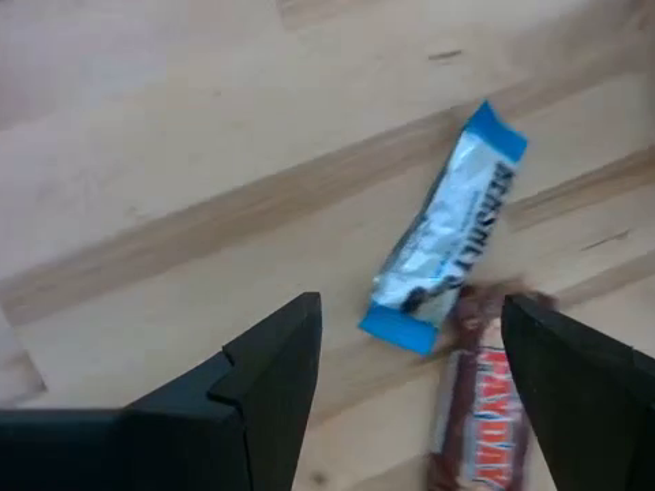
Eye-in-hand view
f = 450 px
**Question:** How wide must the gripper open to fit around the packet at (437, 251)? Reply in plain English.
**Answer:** Just about 2.6 centimetres.

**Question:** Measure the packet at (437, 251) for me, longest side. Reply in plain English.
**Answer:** I'd put the packet at (437, 251) at 9.1 centimetres.

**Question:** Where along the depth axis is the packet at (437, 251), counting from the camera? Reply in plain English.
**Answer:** About 16.1 centimetres.

